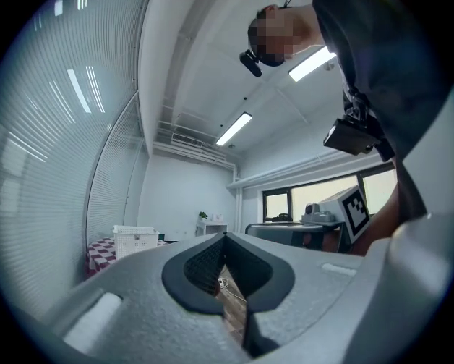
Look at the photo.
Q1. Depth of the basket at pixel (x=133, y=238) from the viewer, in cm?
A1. 60.7 centimeters from the camera.

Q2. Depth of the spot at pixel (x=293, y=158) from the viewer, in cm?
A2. 243.8 centimeters from the camera.

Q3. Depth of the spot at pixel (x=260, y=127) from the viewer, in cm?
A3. 285.1 centimeters from the camera.

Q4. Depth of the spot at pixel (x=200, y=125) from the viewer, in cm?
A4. 298.7 centimeters from the camera.

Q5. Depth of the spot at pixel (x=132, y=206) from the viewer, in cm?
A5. 190.2 centimeters from the camera.

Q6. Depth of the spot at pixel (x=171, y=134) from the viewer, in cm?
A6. 297.8 centimeters from the camera.

